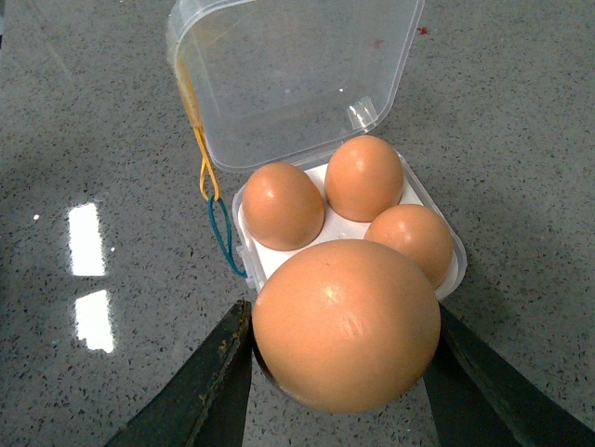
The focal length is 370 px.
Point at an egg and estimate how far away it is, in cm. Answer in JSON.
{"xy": [346, 326], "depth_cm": 7.3}
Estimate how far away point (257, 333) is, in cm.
8.4
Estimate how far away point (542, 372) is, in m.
0.18
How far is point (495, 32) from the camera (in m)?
0.33
